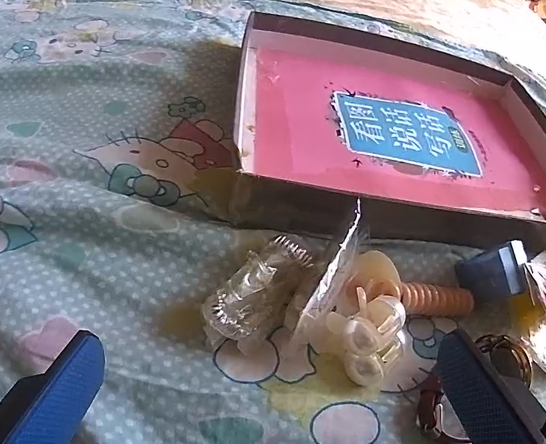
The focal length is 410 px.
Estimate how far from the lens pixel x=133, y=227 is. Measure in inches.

8.2 inches

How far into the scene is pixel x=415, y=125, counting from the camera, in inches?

12.8 inches

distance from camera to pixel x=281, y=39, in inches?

14.3 inches

